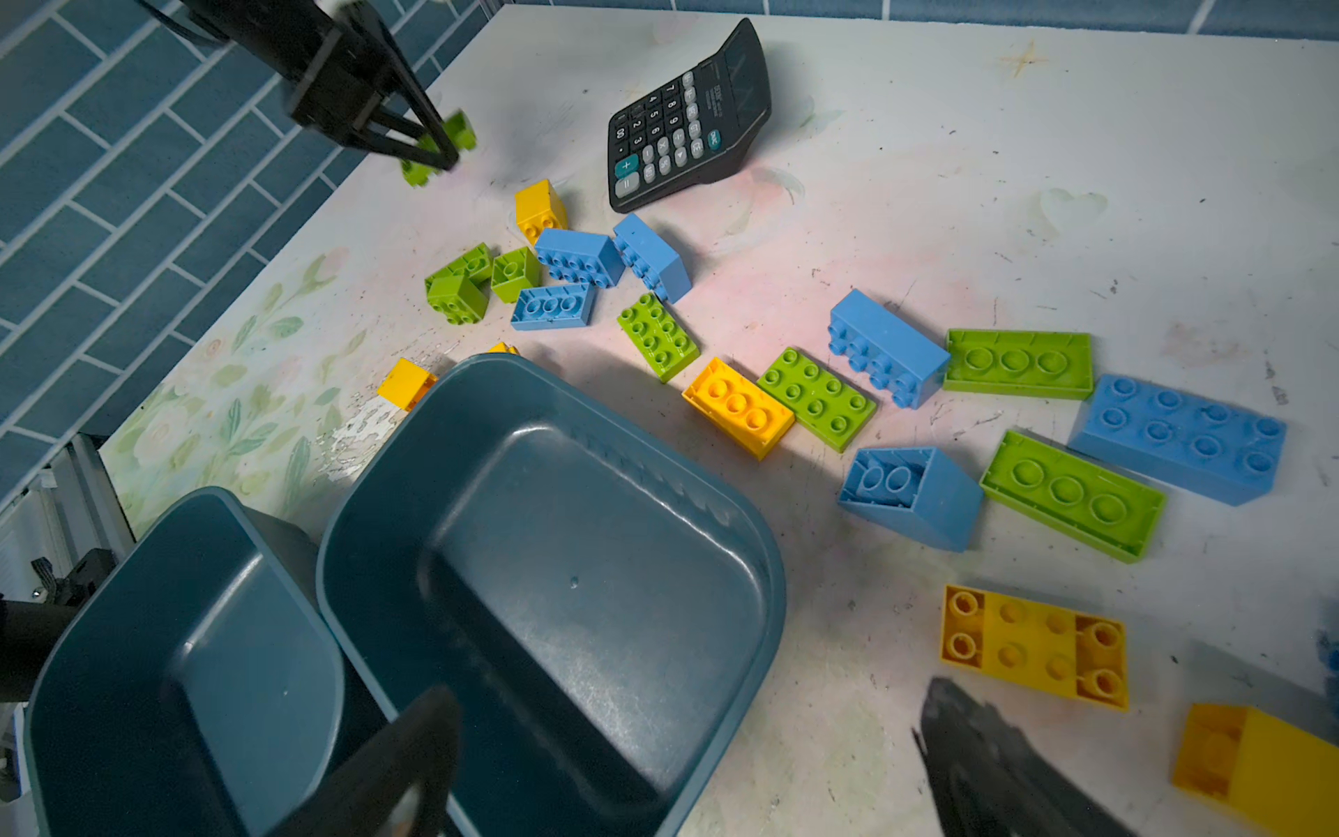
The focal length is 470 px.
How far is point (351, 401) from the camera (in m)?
0.414
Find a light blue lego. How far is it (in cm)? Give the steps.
Position in the image: (1146, 428)
Opposite edges: (1166, 481), (1191, 395)
Span in pixels = √((1191 - 1166)² + (481 - 395)²) = 90 px
True span ≈ 3.8 cm
Depth = focal length · true span / span in pixels = 470 · 3.8 / 90 = 19.8 cm
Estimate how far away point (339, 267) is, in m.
0.510
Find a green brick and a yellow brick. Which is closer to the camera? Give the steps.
Green brick: at (1085, 501), depth ≈ 21.7 cm
Yellow brick: at (722, 393), depth ≈ 29.2 cm
Compare the depths: 21.7 < 29.2
Closer: green brick
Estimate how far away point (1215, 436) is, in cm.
20.3
